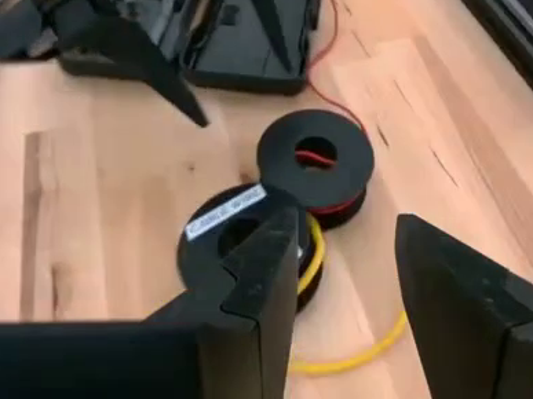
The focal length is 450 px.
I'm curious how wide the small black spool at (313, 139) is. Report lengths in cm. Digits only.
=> 7.0
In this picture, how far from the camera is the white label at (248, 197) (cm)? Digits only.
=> 23.3
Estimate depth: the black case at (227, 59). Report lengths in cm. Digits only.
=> 33.6
